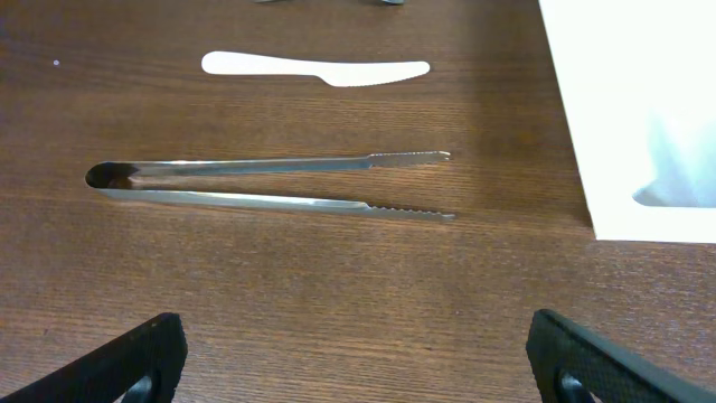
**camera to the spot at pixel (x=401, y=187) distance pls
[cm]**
22.1

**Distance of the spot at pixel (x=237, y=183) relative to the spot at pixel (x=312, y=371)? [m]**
0.124

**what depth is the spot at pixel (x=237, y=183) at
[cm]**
23.5

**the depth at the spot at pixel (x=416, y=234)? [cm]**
20.6

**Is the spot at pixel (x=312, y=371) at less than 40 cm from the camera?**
Yes.

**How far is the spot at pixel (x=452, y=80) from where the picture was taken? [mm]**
255

